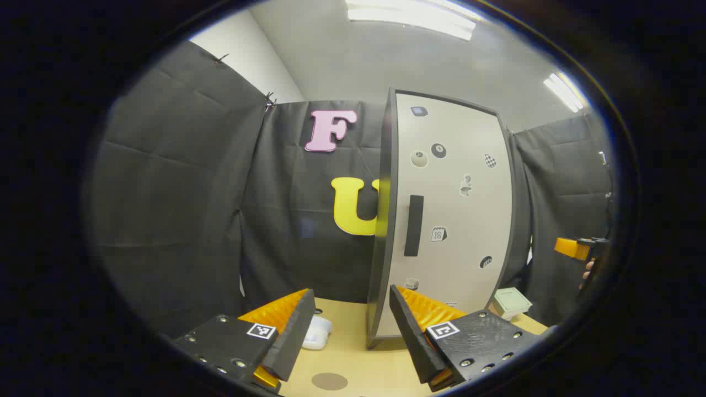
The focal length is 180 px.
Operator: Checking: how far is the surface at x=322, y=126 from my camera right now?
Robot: about 96.5 cm
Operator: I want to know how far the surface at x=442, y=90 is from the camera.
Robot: about 154.3 cm
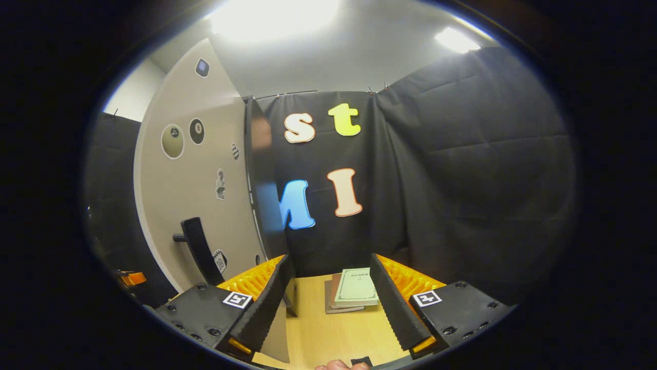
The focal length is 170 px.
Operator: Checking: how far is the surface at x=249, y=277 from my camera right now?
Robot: about 9.5 cm
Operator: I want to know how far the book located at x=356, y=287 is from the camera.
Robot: about 54.6 cm
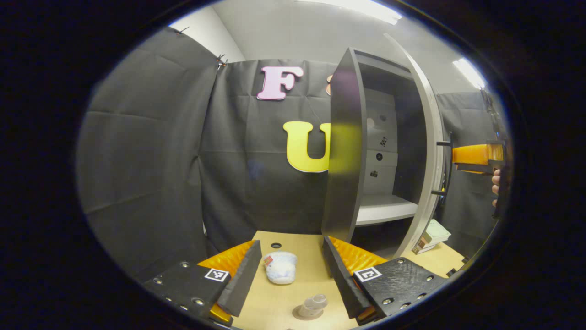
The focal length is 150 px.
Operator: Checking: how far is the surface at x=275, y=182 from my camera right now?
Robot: about 80.4 cm
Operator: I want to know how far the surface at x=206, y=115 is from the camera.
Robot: about 75.6 cm
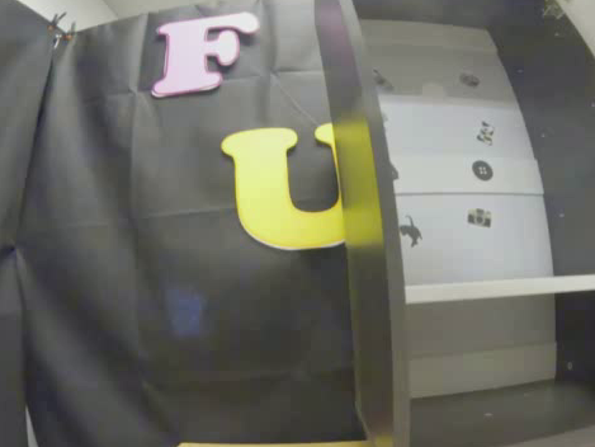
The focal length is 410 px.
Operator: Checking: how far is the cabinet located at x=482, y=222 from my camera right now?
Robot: about 65.5 cm
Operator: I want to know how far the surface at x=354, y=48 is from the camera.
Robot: about 40.2 cm
